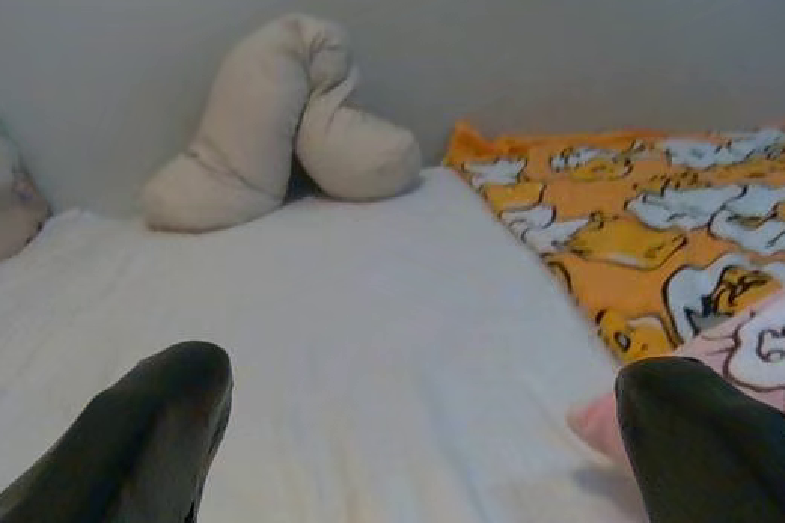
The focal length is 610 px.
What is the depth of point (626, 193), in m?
0.883
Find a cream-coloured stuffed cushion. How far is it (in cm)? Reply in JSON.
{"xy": [281, 130], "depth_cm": 104.5}
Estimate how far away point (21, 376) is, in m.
0.636
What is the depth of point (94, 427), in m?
0.072
